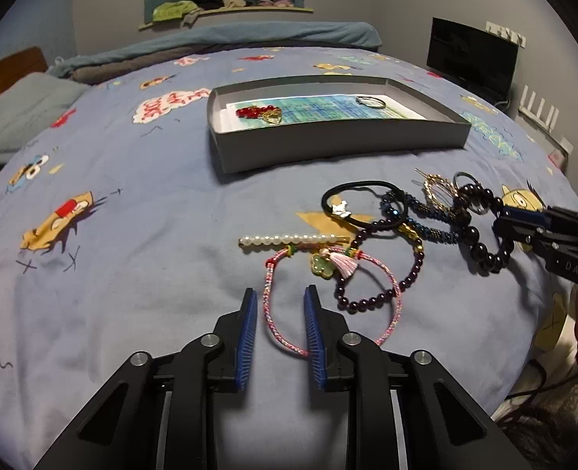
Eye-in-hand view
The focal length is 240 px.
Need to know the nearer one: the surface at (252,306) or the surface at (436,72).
The surface at (252,306).
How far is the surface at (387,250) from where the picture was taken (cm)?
About 14.4 cm.
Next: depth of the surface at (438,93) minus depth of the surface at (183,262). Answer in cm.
About 31.0 cm.
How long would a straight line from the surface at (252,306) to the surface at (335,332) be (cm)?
About 4.0 cm.
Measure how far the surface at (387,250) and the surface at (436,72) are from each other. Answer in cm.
About 189.5 cm.
